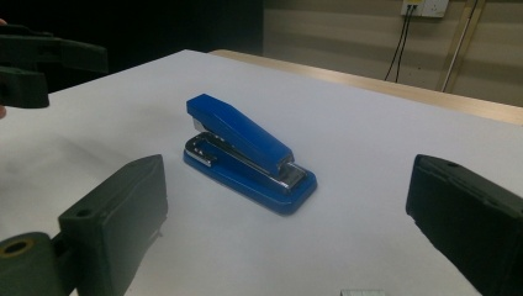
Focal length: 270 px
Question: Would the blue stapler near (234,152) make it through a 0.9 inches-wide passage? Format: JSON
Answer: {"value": false}

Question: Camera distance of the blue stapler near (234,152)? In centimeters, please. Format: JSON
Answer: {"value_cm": 24.0}

